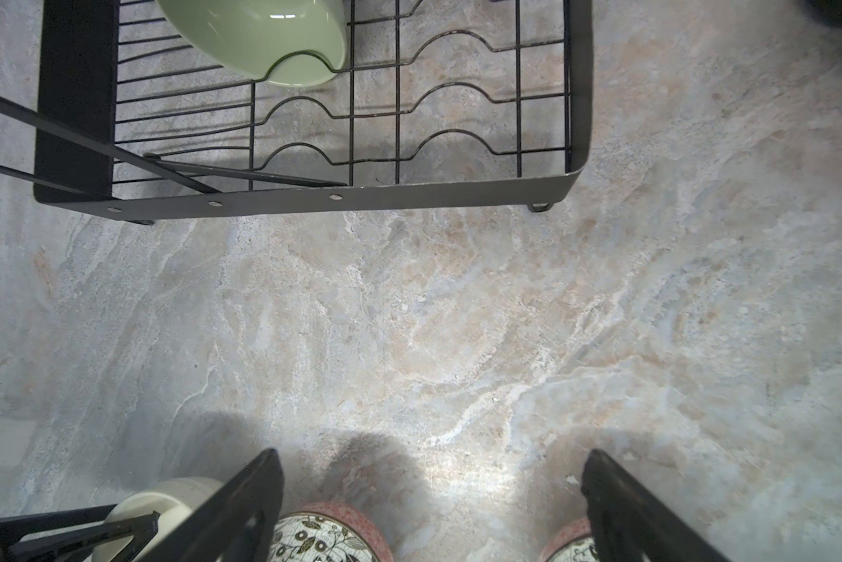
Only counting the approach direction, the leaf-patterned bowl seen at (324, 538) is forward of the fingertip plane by 0.052 metres.
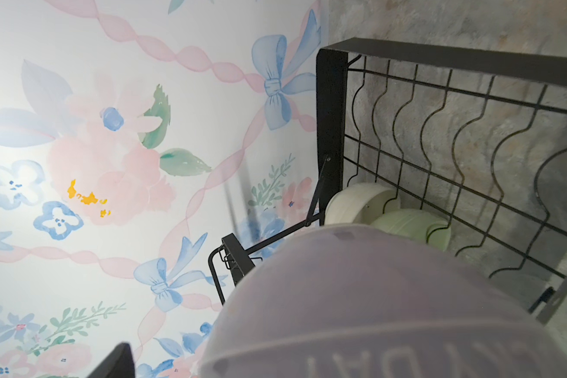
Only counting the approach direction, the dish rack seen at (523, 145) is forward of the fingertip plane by 0.198 metres.
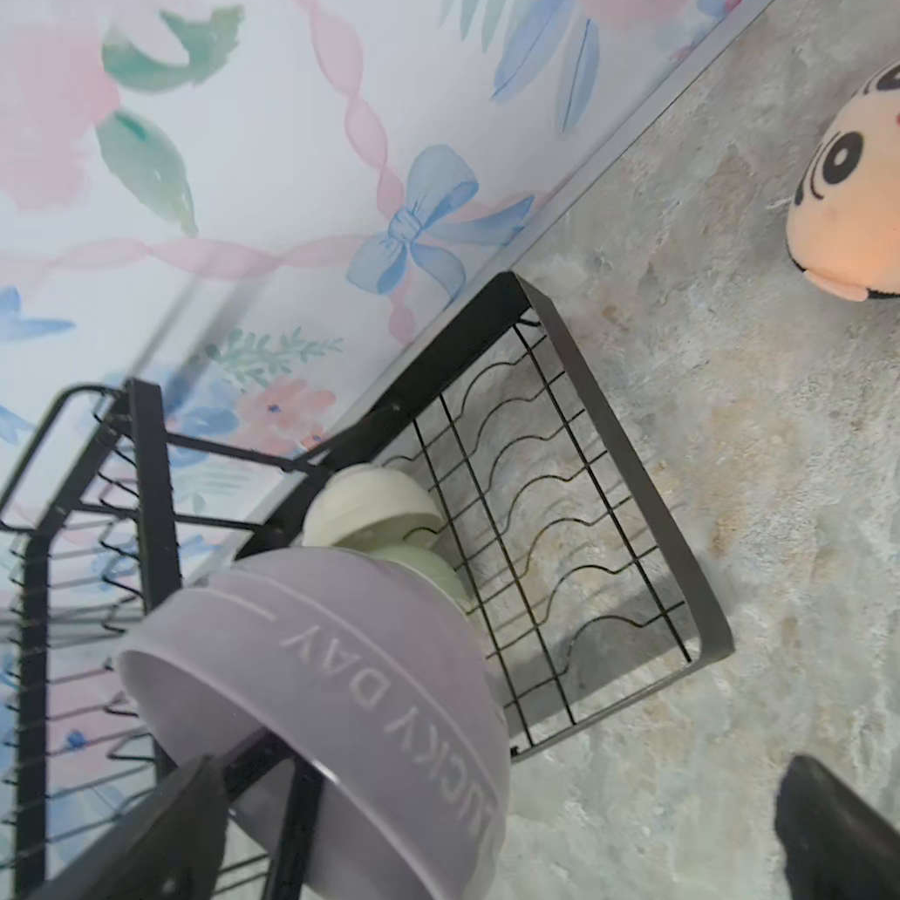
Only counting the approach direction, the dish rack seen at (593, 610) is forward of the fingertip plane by 0.272 metres.
